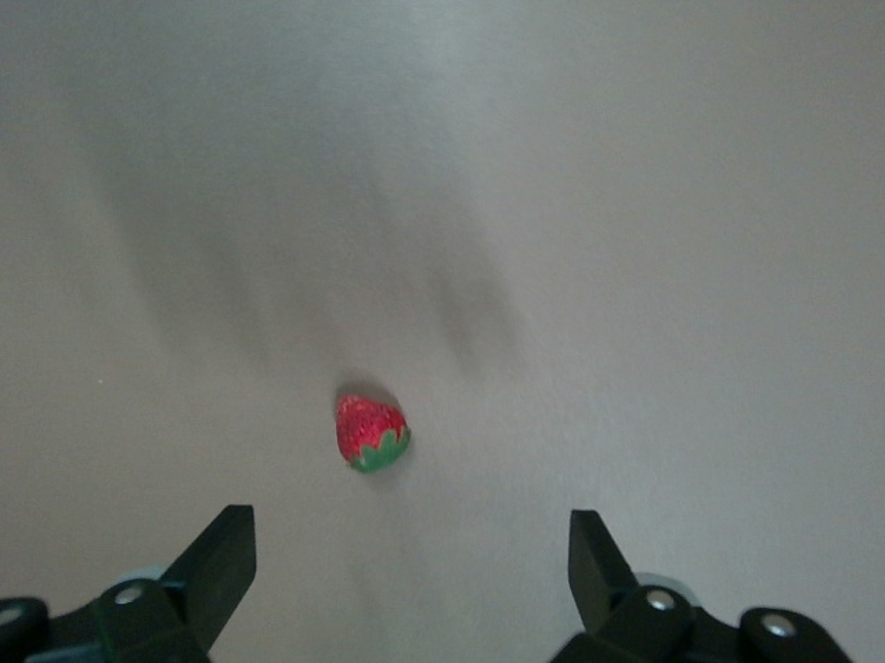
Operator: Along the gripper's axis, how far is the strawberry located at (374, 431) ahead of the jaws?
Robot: About 2.3 in along the axis.
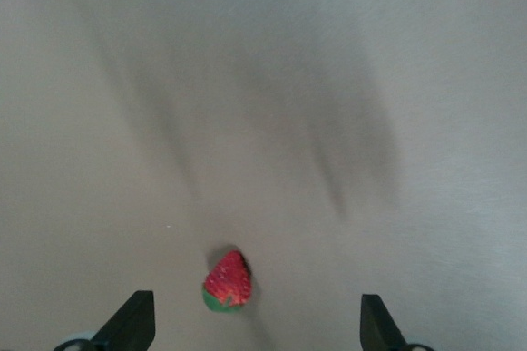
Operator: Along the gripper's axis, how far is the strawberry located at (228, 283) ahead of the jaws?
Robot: About 2.4 in along the axis.
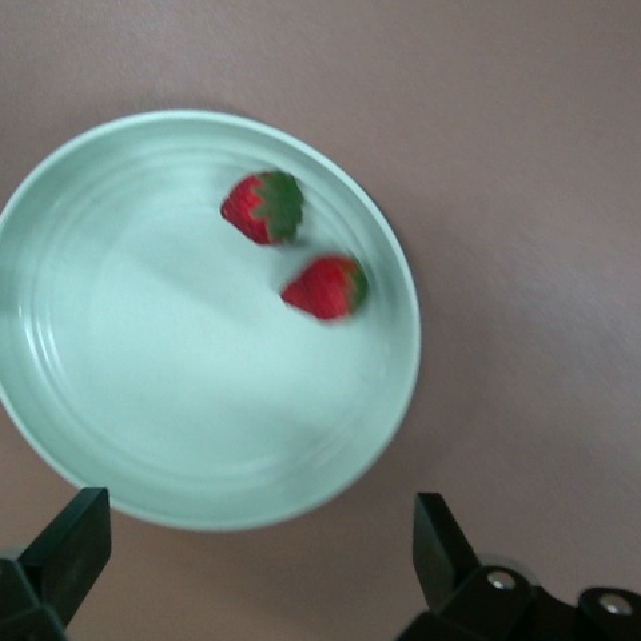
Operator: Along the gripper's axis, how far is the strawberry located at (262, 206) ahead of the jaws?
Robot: About 2.0 in along the axis.
